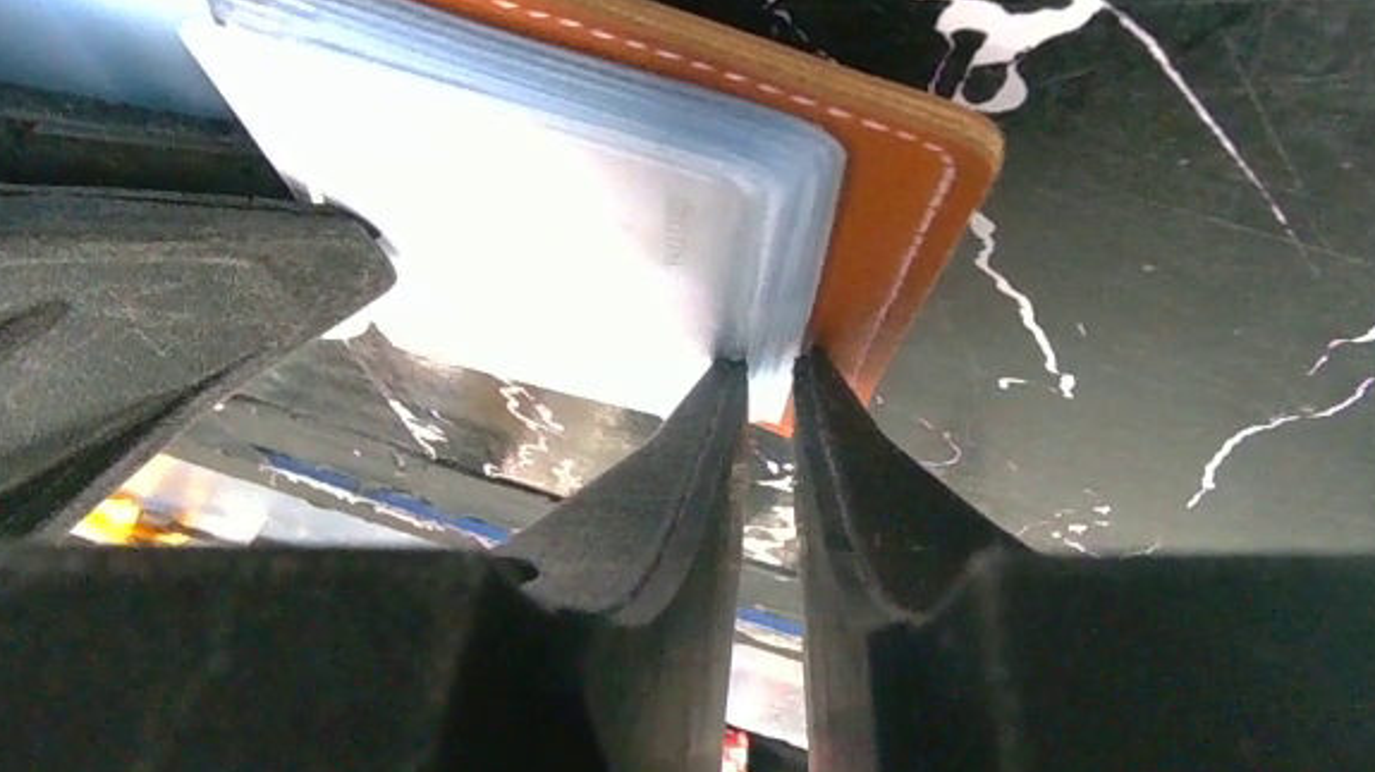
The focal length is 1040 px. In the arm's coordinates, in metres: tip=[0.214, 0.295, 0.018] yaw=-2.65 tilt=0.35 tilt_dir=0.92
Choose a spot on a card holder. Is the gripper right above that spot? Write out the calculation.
Card holder: pixel (885, 204)
Where the gripper would land: (763, 370)
Error right in the image ~ 0.013 m
Error up in the image ~ 0.051 m
Image right, in the arm's axes = (cos(yaw), sin(yaw)) = (cos(-2.65), sin(-2.65)) = (-0.882, -0.472)
Image up, in the arm's axes = (-sin(yaw), cos(yaw)) = (0.472, -0.882)
Move = error right * image right + error up * image up = 0.013 * (-0.882, -0.472) + 0.051 * (0.472, -0.882) = (0.013, -0.051) m
New position = tip + move = (0.214, 0.295) + (0.013, -0.051) = (0.227, 0.244) m
Length of the move = sqrt(0.013**2 + (-0.051)**2) = 0.053 m
Lined up (within 0.02 m)? 0.053 >= 0.02, so no
